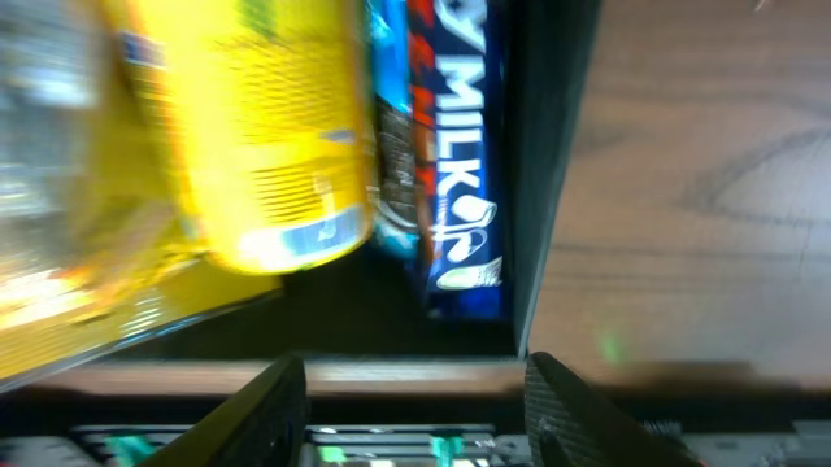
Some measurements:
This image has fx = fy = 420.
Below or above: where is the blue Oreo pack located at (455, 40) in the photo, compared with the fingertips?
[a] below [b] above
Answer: [b] above
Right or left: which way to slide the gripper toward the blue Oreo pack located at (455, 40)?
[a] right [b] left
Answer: [a] right
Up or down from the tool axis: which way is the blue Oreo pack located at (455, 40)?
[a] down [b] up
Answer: [b] up
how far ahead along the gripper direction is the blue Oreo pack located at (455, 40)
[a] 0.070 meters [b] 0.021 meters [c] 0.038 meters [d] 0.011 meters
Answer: [c] 0.038 meters
